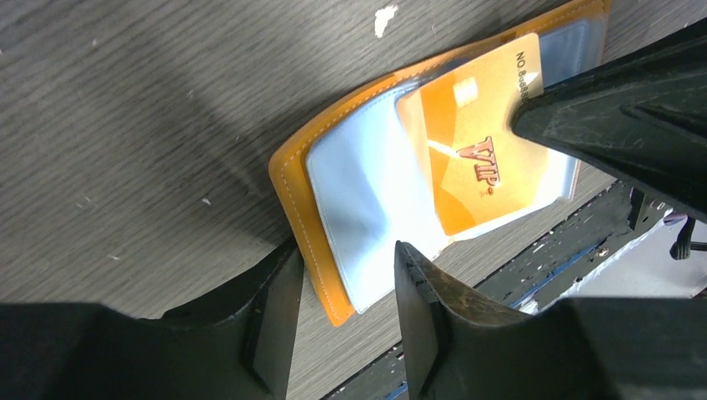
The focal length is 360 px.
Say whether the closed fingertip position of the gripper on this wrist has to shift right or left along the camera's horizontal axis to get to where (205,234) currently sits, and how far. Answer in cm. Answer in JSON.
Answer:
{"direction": "left", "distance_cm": 5.0}

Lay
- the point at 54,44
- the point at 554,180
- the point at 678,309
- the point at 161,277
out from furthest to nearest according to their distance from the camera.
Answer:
the point at 554,180, the point at 161,277, the point at 54,44, the point at 678,309

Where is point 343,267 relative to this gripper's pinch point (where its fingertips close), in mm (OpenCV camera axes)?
(-1, 10, 1)

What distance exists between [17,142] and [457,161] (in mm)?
141

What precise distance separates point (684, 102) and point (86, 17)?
0.557 ft

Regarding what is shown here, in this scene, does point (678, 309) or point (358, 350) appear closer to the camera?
point (678, 309)

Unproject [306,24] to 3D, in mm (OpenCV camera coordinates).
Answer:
(-14, -51, 104)

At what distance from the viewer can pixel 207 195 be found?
121 millimetres

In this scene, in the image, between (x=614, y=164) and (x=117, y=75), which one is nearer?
(x=117, y=75)

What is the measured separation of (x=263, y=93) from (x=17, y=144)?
0.207ft

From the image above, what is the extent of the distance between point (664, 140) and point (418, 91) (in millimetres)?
86

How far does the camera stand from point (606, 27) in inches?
5.92

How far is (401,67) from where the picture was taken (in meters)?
0.127

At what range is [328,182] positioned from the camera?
128 millimetres

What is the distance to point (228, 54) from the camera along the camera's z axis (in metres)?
0.100

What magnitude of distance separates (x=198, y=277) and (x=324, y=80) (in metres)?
0.087

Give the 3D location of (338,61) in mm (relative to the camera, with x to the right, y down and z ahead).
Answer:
(-5, -45, 115)

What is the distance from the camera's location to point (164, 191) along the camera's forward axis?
11.3cm

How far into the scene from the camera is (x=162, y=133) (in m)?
0.103

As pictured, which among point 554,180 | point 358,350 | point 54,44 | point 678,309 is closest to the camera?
point 678,309

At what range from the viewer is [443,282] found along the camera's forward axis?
95mm

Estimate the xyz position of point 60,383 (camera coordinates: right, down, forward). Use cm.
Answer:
(-2.5, 1.6, 3.0)

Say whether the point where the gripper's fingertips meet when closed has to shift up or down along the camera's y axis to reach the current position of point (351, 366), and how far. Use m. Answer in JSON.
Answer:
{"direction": "down", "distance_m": 0.089}

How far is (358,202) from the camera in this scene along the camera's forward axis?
0.139 m

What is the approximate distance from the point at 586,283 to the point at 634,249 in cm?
6.3

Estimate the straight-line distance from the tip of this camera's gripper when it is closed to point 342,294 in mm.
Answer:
26

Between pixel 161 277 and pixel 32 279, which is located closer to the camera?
pixel 32 279
